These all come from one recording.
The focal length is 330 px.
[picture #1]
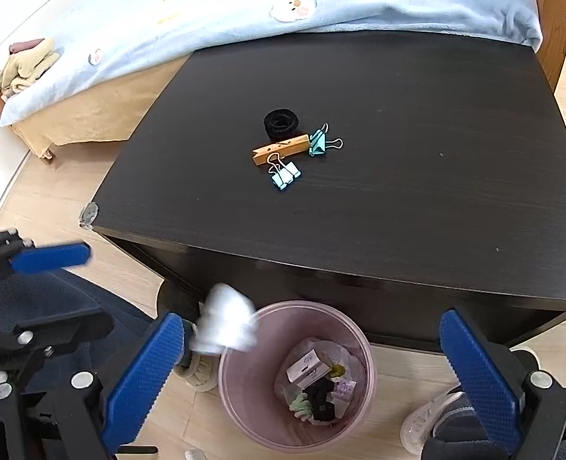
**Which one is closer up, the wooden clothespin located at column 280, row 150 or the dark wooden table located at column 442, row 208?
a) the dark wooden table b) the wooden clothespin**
a)

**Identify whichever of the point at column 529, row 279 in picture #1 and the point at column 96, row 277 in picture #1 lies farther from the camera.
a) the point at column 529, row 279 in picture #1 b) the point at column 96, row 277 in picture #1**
b)

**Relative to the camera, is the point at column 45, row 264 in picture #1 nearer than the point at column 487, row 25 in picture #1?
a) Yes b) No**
a)

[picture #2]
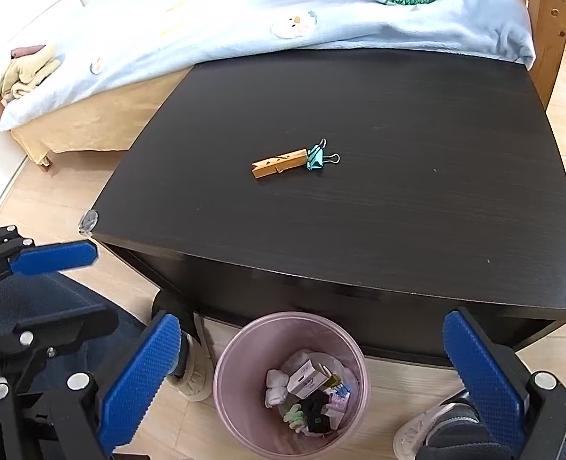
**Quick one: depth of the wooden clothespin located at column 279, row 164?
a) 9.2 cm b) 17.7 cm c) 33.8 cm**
c)

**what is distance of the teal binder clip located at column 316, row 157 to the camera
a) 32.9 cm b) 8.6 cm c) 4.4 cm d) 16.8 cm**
a)

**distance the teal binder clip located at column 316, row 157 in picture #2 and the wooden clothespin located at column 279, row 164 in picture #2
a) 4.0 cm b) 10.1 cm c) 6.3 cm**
a)

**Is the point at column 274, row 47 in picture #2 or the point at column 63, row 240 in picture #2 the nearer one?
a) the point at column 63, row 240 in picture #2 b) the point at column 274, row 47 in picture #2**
b)

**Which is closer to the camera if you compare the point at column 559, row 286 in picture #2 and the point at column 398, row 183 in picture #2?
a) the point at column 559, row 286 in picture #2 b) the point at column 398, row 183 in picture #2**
a)

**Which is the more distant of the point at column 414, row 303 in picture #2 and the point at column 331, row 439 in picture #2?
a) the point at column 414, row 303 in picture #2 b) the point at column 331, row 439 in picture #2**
b)

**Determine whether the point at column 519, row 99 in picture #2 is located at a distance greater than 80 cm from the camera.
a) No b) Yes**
a)

